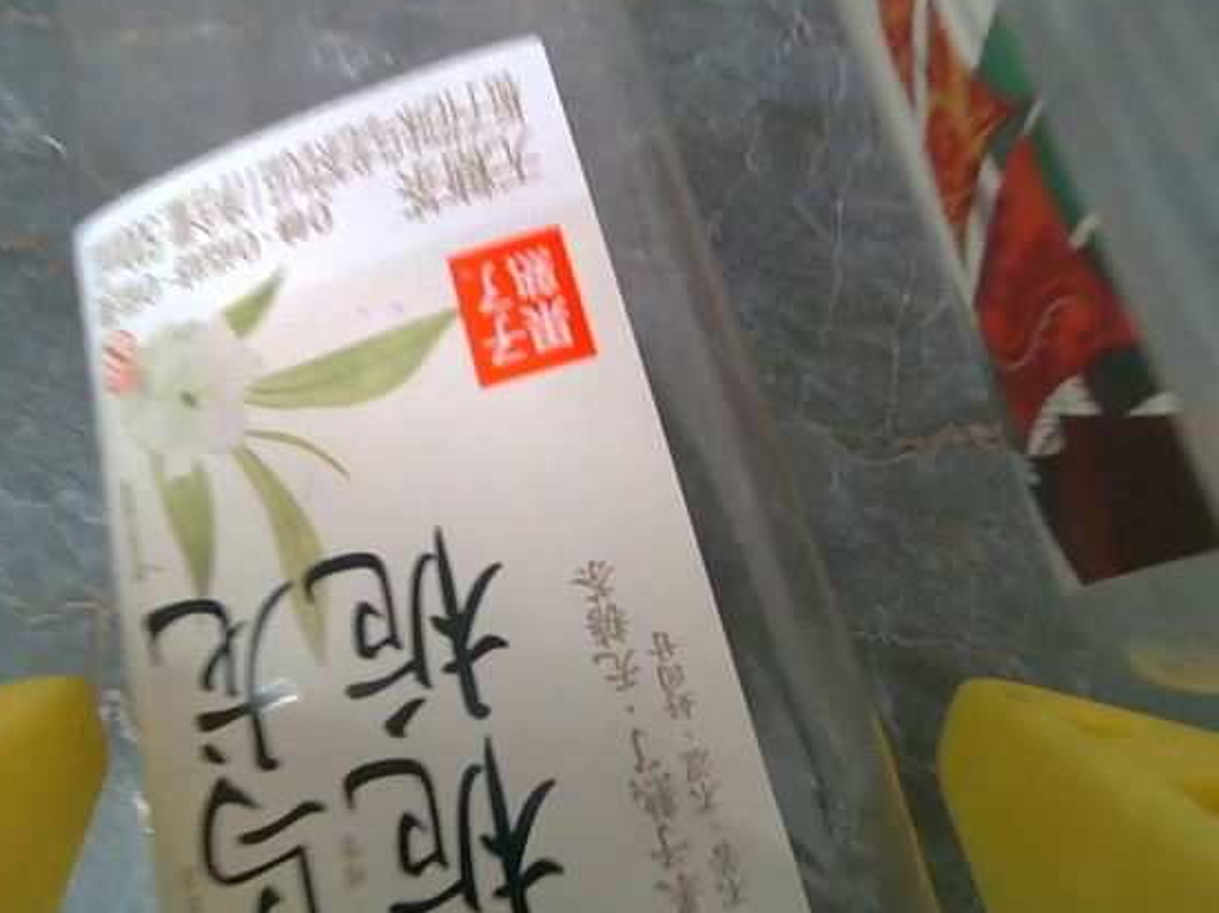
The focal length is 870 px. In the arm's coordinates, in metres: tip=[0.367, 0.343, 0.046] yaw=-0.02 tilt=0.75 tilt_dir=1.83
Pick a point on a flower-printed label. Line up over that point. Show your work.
Flower-printed label: pixel (433, 676)
Spot straight below the gripper: (522, 719)
Offset right in the picture ≈ -0.001 m
Offset up in the picture ≈ 0.005 m
Picture right, in the arm's axes = (cos(yaw), sin(yaw)) = (cos(-0.02), sin(-0.02)) = (1.000, -0.020)
Picture up, in the arm's axes = (-sin(yaw), cos(yaw)) = (0.020, 1.000)
Move = offset right × picture right + offset up × picture up = -0.001 × (1.000, -0.020) + 0.005 × (0.020, 1.000) = (-0.001, 0.005) m
Target = tip + move = (0.367, 0.343) + (-0.001, 0.005) = (0.366, 0.348) m
Distance to move = √((-0.001)² + 0.005²) = 0.005 m
Lined up already (within 0.02 m)? 0.005 < 0.02, so yes
